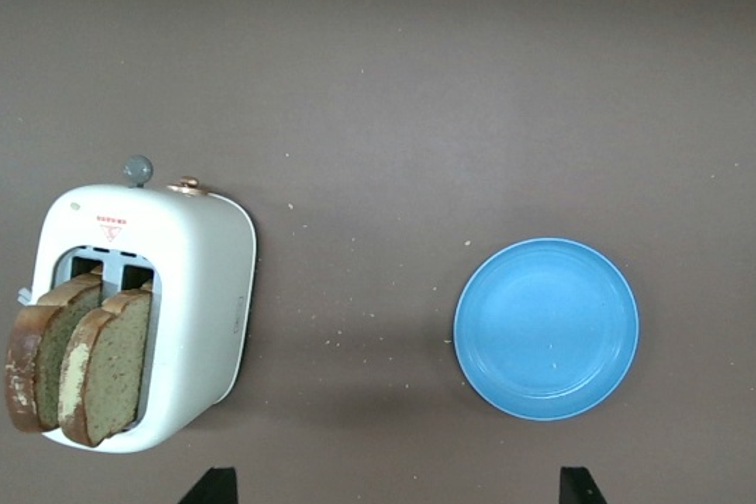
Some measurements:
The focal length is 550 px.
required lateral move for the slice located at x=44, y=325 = left
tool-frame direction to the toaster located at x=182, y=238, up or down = up
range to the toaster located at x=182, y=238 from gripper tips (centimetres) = 34.4
